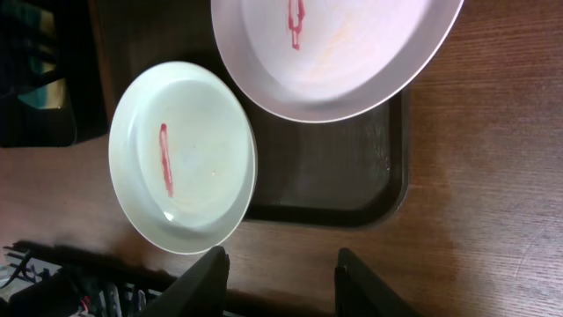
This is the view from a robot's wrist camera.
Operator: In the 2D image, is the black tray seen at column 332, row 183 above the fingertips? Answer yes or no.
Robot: Yes.
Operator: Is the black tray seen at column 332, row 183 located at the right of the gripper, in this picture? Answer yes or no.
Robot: Yes.
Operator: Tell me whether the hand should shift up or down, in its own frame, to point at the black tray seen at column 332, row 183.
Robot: Down.
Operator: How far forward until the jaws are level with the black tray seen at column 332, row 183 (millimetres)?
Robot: Around 147 mm.
